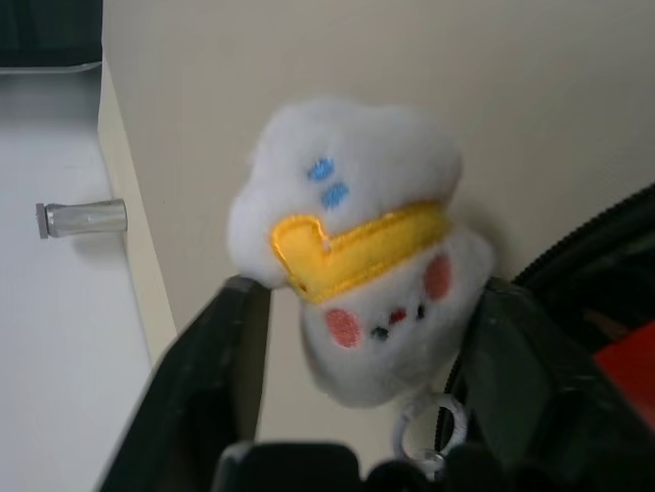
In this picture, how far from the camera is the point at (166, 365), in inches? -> 2.7 in.
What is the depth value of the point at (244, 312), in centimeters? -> 7.7 cm.
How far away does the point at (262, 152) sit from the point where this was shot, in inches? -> 3.5 in.
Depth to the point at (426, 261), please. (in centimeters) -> 8.0 cm.
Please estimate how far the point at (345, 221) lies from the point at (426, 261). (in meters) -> 0.018 m.
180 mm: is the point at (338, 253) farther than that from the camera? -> No.
